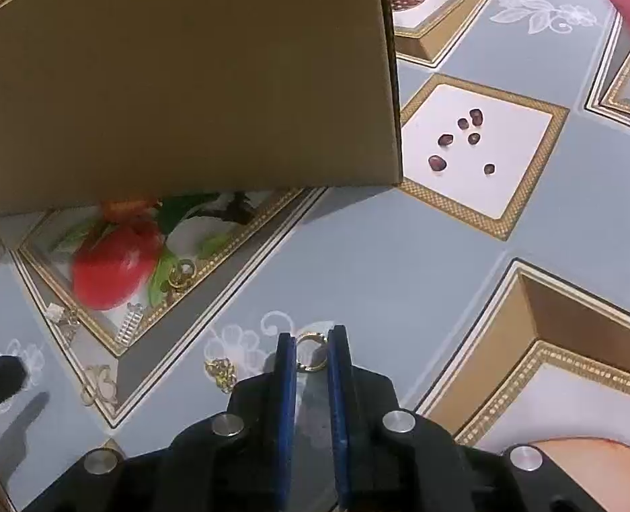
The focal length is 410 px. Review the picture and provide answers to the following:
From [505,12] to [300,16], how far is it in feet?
0.52

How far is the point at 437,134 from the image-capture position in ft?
0.53

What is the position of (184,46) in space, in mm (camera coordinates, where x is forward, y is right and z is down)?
(98, -35, -57)

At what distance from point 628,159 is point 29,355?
0.880 feet

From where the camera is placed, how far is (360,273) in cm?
14.1

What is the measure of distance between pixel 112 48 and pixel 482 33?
174 millimetres

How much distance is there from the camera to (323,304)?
13.9cm

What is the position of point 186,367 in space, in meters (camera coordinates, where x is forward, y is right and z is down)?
(0.138, -0.045, 0.040)

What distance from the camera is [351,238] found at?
0.15 metres

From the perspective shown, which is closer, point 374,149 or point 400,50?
point 374,149

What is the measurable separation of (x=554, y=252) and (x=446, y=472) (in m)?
0.09

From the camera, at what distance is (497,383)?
0.365ft

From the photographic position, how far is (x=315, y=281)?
143 mm

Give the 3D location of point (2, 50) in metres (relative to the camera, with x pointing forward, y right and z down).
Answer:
(0.090, -0.098, -0.064)

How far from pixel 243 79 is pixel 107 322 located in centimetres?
11.1

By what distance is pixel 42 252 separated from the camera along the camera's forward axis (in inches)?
7.21

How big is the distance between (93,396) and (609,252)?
0.20 meters

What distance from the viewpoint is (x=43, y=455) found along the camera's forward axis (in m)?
0.13

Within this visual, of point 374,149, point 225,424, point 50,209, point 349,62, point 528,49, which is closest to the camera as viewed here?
point 225,424

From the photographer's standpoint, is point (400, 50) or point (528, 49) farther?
point (400, 50)

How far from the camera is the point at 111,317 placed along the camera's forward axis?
0.15 m

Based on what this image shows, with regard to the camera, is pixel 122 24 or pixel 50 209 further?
pixel 50 209

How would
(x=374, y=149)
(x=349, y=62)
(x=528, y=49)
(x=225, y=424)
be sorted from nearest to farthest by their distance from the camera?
(x=225, y=424)
(x=349, y=62)
(x=374, y=149)
(x=528, y=49)
